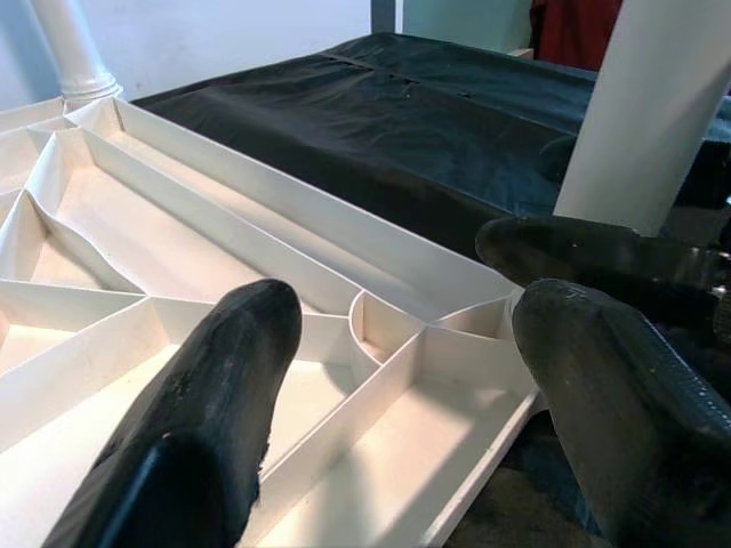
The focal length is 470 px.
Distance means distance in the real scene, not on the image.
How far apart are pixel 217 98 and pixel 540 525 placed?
0.529 m

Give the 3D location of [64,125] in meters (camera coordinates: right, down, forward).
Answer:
(-0.249, -0.121, 0.376)

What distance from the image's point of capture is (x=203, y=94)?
1.790 feet

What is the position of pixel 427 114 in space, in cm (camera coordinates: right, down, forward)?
(6.3, -17.1, 50.0)

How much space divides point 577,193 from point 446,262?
7.1 cm

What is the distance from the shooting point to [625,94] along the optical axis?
0.505ft

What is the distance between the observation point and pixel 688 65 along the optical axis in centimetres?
14.4

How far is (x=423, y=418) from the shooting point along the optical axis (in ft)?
0.585

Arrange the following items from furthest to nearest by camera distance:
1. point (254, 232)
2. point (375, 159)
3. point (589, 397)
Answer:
point (375, 159), point (254, 232), point (589, 397)

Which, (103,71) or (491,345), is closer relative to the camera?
(491,345)

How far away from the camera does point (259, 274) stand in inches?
10.04

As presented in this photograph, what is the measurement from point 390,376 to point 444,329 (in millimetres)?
29

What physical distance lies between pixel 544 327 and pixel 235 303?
0.058 metres

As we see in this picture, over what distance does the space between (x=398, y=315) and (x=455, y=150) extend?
0.275 metres

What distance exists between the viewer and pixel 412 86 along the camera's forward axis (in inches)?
22.88

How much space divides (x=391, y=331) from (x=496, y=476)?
0.228 feet

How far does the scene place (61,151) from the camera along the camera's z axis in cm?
35.2

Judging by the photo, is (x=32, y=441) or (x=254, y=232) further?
(x=254, y=232)

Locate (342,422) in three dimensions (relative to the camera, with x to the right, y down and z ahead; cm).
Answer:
(-1.0, 5.2, 16.1)

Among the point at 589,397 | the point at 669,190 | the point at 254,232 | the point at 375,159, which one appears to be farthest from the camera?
the point at 375,159

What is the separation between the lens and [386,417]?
0.179 meters

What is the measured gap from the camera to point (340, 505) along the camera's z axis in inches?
6.04

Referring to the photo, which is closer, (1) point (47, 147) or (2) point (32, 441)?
(2) point (32, 441)
